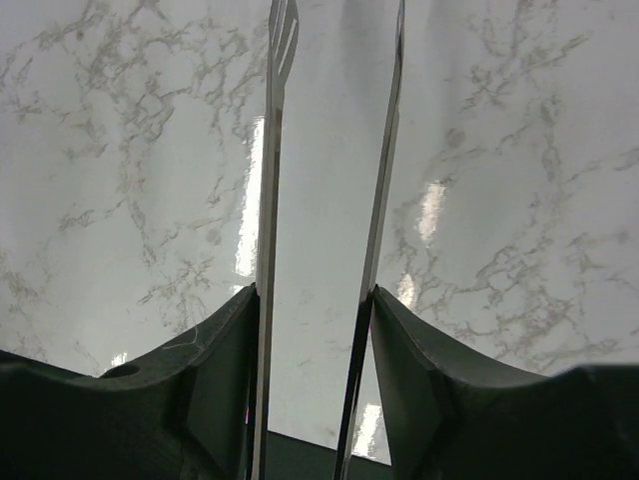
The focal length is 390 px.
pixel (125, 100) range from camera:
0.294 m
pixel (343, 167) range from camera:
0.282 m
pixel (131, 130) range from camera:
0.300 m
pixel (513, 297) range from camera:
0.288 m
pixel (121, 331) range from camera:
0.351 m
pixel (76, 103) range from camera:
0.301 m
